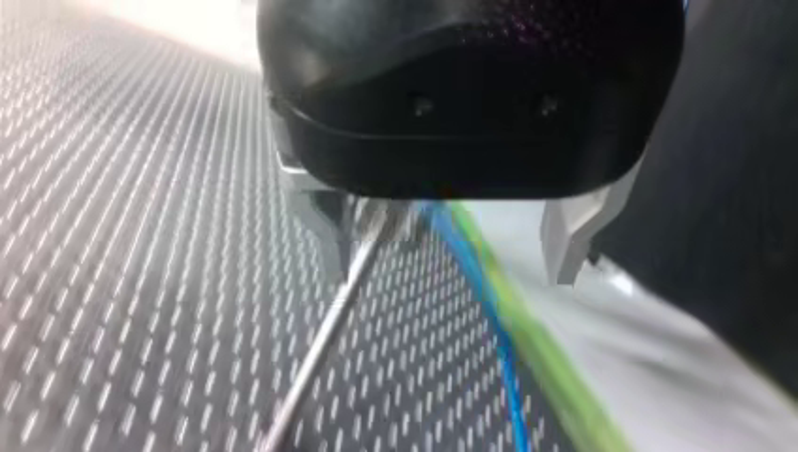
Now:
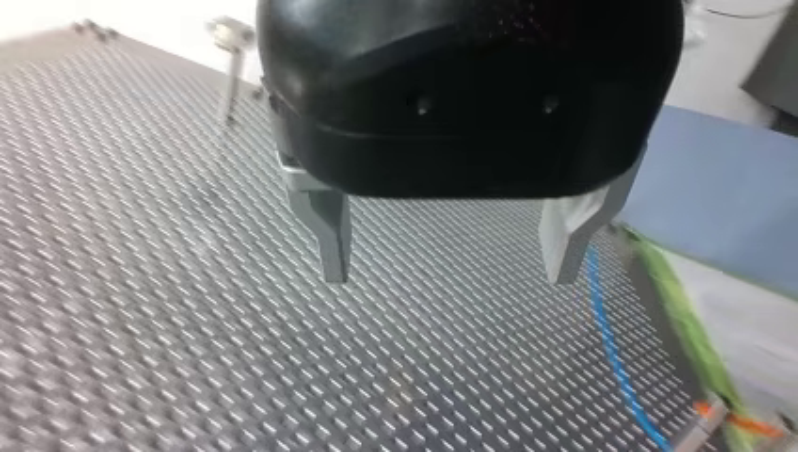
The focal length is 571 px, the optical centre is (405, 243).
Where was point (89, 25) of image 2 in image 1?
out of view
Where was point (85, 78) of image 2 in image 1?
out of view
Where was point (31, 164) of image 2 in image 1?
out of view
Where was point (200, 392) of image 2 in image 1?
out of view
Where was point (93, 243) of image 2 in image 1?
out of view
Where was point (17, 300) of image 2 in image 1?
out of view
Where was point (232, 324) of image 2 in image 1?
out of view
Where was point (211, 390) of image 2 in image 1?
out of view
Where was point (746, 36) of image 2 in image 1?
out of view
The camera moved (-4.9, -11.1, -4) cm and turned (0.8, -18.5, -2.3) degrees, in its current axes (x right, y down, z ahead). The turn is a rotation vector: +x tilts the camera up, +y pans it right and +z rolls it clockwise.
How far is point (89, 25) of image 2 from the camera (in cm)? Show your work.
Match in image 1: out of view, so can't triangulate
Depth ≈ 77.7 cm
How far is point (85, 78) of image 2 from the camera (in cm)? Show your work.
Match in image 1: out of view, so can't triangulate
Depth ≈ 64.0 cm
